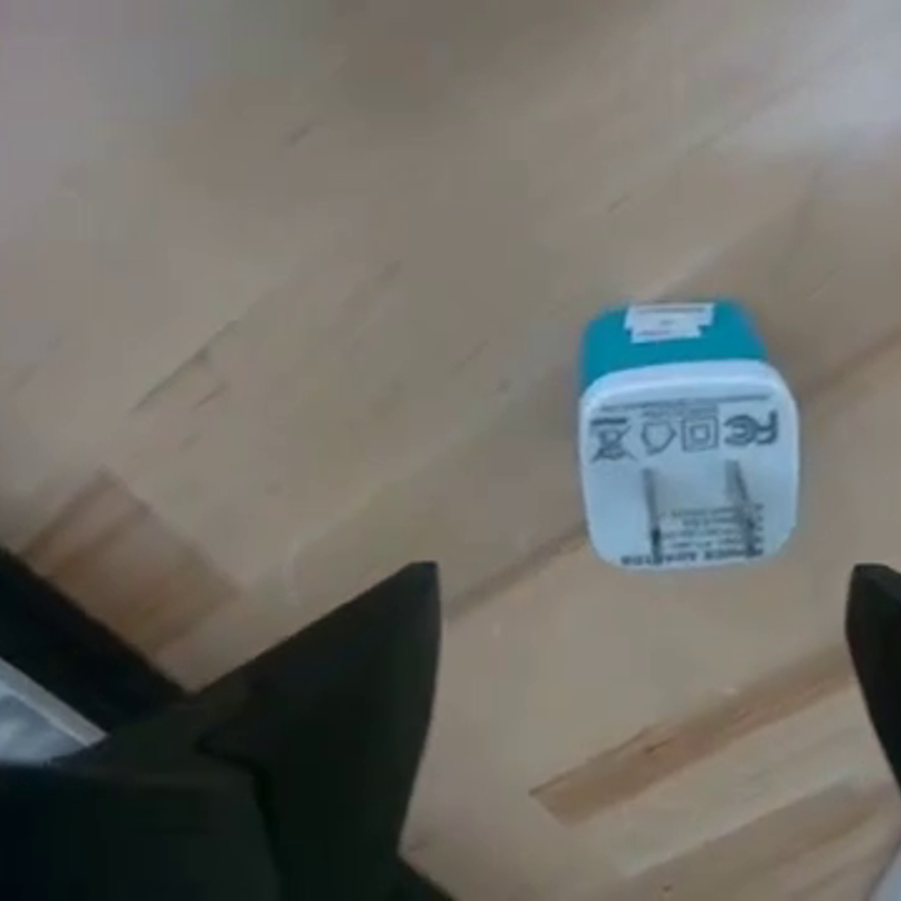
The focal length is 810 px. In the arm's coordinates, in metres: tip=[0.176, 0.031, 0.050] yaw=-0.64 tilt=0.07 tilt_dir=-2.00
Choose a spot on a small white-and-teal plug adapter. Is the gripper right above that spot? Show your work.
Small white-and-teal plug adapter: at (687, 469)
Going straight down, the gripper lands at: (622, 440)
Error right in the picture ≈ 0.013 m
Error up in the picture ≈ -0.008 m
Picture right, in the arm's axes = (cos(yaw), sin(yaw)) = (cos(-0.64), sin(-0.64)) = (0.802, -0.597)
Picture up, in the arm's axes = (-sin(yaw), cos(yaw)) = (0.597, 0.802)
Move = error right × picture right + error up × picture up = 0.013 × (0.802, -0.597) + (-0.008) × (0.597, 0.802) = (0.006, -0.014) m
Target = tip + move = (0.176, 0.031) + (0.006, -0.014) = (0.182, 0.017) m
Distance to move = √(0.006² + (-0.014)²) = 0.015 m
Lined up (within 0.02 m)? 0.015 < 0.02, so yes
